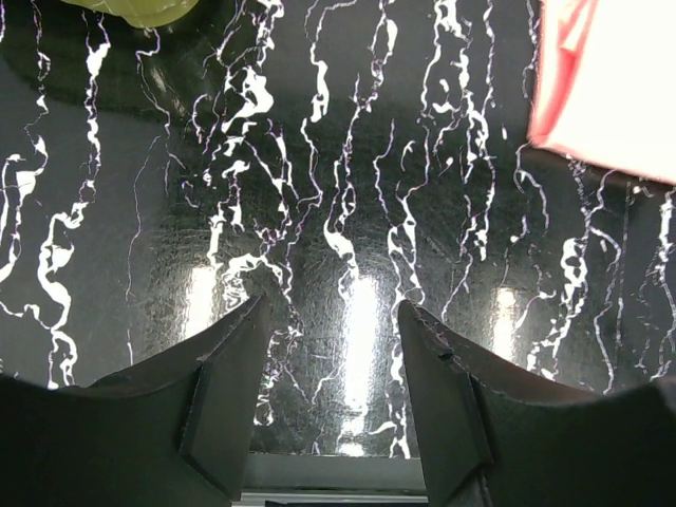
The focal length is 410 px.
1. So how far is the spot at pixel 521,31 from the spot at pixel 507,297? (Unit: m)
0.244
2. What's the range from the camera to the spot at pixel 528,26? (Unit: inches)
14.8
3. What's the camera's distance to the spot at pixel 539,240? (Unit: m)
0.370
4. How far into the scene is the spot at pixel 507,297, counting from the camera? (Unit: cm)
36.3
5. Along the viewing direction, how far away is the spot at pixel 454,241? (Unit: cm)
35.8
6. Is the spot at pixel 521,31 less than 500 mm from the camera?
Yes.
